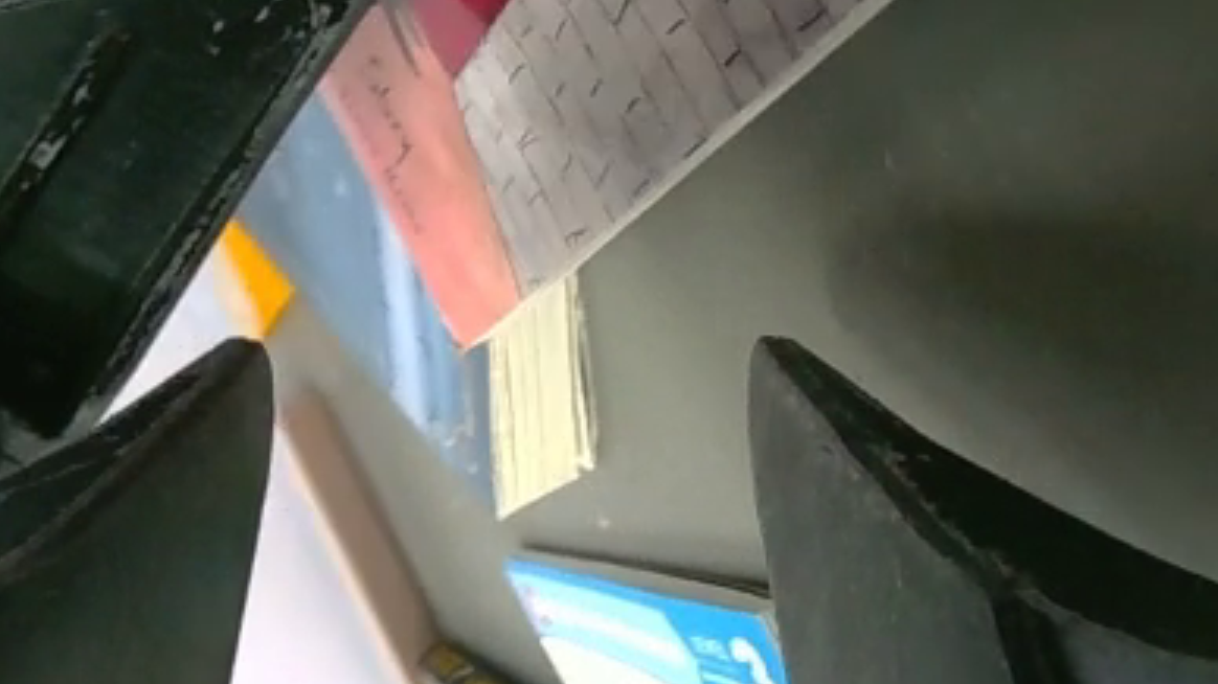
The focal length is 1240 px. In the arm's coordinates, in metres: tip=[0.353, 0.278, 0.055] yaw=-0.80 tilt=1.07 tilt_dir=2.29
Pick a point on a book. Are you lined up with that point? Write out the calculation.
Book: at (670, 663)
Going straight down, the gripper lands at: (761, 250)
Gap right in the picture ~ 0.006 m, ignoring height (the point only appears left of the landing spot because of the viewpoint)
Gap up in the picture ~ -0.120 m
Picture right, in the arm's axes = (cos(yaw), sin(yaw)) = (cos(-0.80), sin(-0.80)) = (0.697, -0.717)
Picture up, in the arm's axes = (-sin(yaw), cos(yaw)) = (0.717, 0.697)
Move = gap right * picture right + gap up * picture up = 0.006 * (0.697, -0.717) + (-0.120) * (0.717, 0.697) = (-0.082, -0.088) m
Target = tip + move = (0.353, 0.278) + (-0.082, -0.088) = (0.271, 0.190) m
Length of the move = sqrt((-0.082)**2 + (-0.088)**2) = 0.120 m
Lined up (within 0.02 m)? 0.120 >= 0.02, so no
